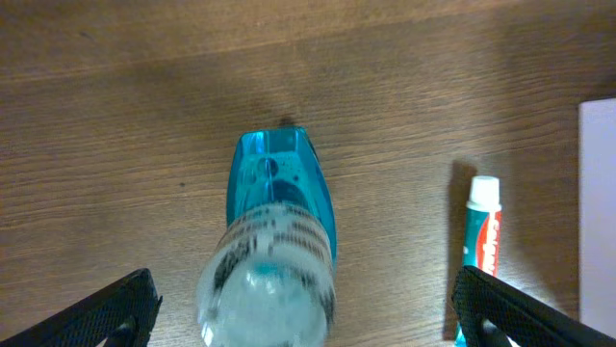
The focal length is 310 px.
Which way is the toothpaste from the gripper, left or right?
Aligning the TCP with the toothpaste requires a shift to the right.
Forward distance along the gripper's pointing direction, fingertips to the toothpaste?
Along the gripper's pointing direction, the toothpaste lies ahead of the fingertips by 11.5 cm.
